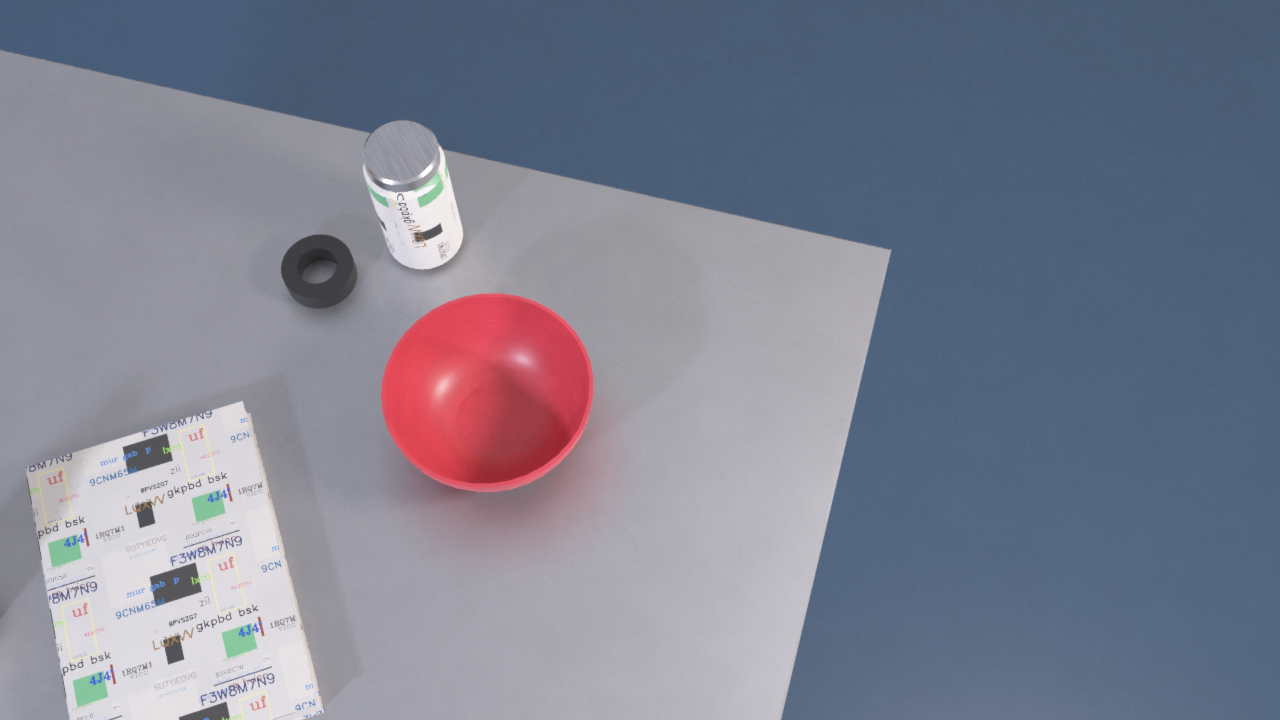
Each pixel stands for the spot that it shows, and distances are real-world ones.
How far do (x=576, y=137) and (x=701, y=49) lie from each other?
0.25 m

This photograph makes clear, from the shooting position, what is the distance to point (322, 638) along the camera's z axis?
3.770ft

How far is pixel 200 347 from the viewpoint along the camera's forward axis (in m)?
1.25

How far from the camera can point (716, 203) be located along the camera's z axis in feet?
7.62

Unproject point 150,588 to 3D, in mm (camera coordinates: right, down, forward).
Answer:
(-356, 166, 1143)

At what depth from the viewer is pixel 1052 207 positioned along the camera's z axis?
7.571 feet

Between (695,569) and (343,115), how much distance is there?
4.701 ft

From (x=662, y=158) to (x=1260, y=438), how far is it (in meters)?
0.94

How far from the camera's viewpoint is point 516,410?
1218mm

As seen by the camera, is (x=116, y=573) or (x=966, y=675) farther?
(x=966, y=675)

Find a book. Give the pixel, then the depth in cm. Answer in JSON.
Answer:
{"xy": [171, 577], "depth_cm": 114.6}

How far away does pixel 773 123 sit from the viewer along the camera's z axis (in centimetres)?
238.0

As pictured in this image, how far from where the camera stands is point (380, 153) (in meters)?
1.17

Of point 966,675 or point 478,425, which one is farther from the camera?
point 966,675

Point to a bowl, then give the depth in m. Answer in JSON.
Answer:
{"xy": [487, 392], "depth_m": 1.225}

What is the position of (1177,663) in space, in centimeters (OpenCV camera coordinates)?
(69.0, 39.0, 201.9)

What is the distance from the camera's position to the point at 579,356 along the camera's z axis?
1184 mm

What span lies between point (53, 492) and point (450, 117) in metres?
1.32

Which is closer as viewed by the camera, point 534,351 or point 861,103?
point 534,351
